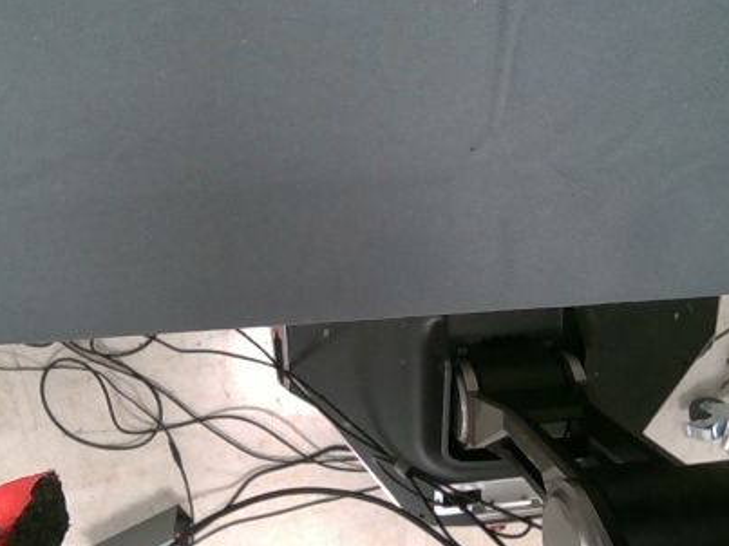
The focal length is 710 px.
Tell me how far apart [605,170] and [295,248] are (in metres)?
0.12

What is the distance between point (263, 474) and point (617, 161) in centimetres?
137.9

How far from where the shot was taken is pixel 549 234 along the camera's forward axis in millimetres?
291

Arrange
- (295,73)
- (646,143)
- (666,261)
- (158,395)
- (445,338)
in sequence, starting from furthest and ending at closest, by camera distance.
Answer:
(158,395)
(445,338)
(666,261)
(646,143)
(295,73)

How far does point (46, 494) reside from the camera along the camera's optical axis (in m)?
0.09

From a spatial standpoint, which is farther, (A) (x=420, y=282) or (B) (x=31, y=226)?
(A) (x=420, y=282)

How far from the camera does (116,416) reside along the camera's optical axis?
4.674ft

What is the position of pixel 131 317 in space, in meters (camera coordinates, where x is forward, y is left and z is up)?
(0.280, 0.093, -0.018)

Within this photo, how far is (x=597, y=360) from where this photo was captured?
1.03 meters

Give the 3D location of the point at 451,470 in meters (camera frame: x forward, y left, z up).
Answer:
(1.094, -0.137, -0.313)

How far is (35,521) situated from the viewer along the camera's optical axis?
0.08 meters

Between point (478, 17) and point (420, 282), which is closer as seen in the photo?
point (478, 17)

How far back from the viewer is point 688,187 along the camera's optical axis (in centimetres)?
29.1

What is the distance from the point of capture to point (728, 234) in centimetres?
30.2

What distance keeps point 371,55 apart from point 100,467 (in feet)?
4.69

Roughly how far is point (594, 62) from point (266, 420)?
1.30m

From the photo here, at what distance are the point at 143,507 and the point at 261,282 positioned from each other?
4.663 feet

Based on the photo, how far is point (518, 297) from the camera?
0.30 metres

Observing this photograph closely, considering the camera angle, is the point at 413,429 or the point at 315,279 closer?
the point at 315,279

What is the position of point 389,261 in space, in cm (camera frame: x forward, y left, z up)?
(28.6, -1.0, 0.4)

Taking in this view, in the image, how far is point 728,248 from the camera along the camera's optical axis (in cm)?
30.5

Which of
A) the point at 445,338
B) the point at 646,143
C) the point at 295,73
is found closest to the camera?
the point at 295,73

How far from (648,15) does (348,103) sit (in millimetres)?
112
